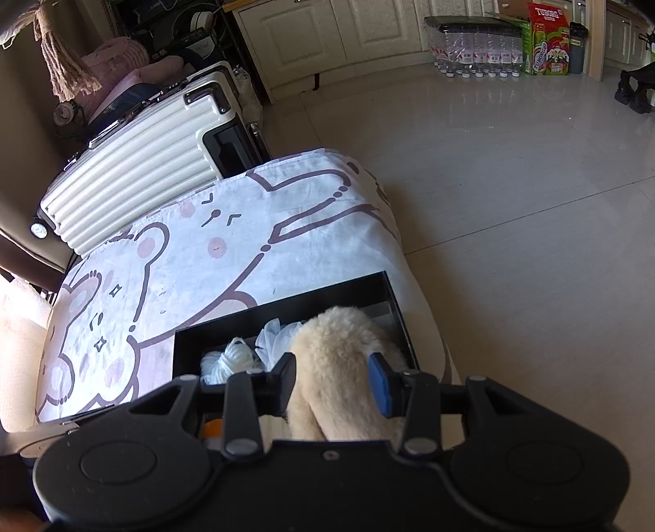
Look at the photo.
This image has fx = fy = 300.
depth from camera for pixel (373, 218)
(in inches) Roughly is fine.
15 in

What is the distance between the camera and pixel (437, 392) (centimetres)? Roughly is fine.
8 cm

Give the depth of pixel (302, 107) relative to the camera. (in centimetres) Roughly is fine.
105 cm

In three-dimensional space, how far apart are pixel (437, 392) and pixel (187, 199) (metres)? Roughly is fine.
0.54 m

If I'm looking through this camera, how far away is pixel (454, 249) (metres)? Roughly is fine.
0.53 m

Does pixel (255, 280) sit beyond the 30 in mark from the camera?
no

